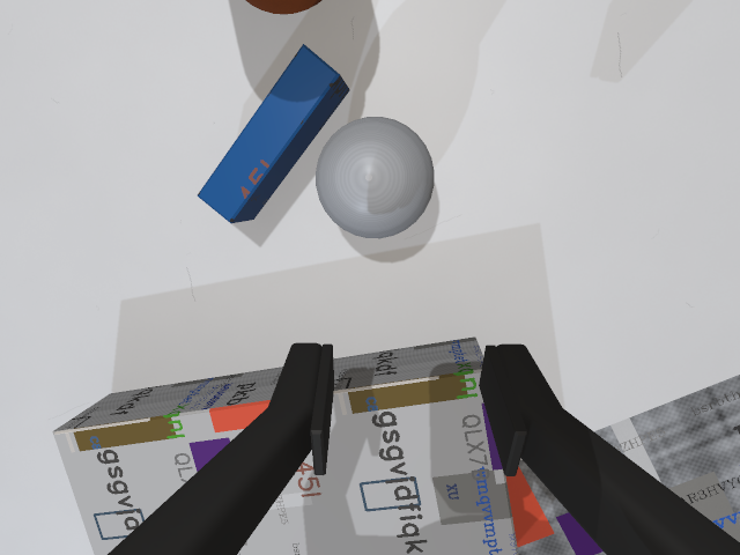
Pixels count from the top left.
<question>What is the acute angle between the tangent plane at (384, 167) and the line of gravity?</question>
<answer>74°</answer>
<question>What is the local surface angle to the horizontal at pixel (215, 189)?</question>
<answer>0°</answer>
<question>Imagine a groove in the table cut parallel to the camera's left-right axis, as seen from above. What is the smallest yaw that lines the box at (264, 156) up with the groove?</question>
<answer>51°</answer>
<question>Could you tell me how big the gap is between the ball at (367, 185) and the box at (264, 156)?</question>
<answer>0.9 cm</answer>
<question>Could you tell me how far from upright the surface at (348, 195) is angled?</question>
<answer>65°</answer>
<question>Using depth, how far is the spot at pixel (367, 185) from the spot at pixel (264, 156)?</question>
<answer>4.0 cm</answer>
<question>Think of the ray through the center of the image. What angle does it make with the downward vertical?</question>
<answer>12°</answer>
